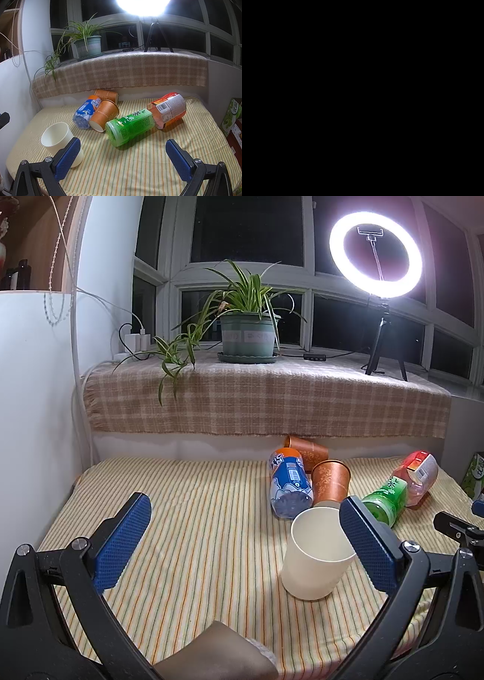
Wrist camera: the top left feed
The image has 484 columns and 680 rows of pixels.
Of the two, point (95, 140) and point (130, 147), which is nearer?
point (130, 147)

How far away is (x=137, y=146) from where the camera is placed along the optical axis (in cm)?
23.1

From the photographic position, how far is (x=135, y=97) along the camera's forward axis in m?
0.433

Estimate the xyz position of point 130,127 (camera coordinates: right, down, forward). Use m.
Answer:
(0.022, 0.067, 0.228)

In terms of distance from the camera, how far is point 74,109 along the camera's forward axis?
434mm

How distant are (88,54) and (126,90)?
0.267m

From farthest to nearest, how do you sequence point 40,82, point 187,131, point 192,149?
point 40,82, point 187,131, point 192,149

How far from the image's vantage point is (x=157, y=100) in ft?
0.886

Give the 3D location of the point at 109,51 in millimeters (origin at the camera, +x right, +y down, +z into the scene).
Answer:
(-128, -526, 1065)

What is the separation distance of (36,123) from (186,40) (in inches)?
60.21

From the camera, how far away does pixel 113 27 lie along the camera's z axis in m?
0.955

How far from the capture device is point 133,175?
16.3 cm

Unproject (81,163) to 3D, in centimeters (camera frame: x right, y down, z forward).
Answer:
(-9.7, 15.7, 19.7)

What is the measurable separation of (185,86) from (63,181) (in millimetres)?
533

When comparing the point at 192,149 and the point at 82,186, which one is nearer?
the point at 82,186

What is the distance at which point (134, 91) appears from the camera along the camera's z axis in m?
0.421

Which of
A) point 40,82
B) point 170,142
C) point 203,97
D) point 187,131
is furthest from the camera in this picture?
point 40,82

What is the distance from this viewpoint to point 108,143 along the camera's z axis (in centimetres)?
25.1

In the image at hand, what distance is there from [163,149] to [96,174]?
165 mm

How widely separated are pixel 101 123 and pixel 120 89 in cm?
19.5

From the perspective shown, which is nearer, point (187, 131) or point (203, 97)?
point (187, 131)

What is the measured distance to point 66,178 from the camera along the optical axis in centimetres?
15.6

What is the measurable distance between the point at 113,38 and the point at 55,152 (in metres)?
1.180
